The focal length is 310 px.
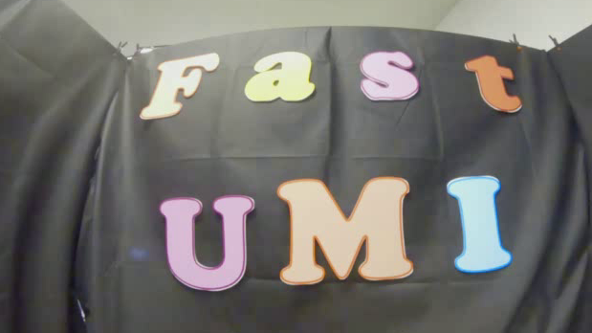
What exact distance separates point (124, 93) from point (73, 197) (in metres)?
0.536

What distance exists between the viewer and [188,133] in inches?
41.10

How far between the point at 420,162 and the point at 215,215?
633 mm

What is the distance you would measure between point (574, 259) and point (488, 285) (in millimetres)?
308

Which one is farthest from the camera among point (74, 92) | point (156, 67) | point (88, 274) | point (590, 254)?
point (156, 67)

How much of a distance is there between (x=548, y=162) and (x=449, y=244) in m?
0.457

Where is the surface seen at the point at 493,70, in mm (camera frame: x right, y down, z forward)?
(702, -447, 946)

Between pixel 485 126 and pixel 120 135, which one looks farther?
pixel 120 135

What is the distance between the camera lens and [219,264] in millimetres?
859

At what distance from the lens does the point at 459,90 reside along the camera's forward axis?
934 millimetres

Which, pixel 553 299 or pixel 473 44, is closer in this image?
pixel 553 299

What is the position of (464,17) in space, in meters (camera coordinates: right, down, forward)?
(1.025, -1.175, 1.612)

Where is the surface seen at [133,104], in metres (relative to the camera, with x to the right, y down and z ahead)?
(-0.653, -0.311, 1.133)

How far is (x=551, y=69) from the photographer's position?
885 millimetres

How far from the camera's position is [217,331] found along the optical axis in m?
0.780

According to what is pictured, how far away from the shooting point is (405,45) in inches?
41.43

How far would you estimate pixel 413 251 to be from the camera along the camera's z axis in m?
0.778

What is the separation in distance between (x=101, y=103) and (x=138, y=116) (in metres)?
0.204

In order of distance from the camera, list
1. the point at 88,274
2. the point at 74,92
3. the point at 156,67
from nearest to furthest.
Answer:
the point at 88,274 < the point at 74,92 < the point at 156,67

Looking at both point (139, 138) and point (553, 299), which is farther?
point (139, 138)

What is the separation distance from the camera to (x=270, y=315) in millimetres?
787

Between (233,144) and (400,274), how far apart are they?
670mm

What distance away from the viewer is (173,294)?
0.831 metres
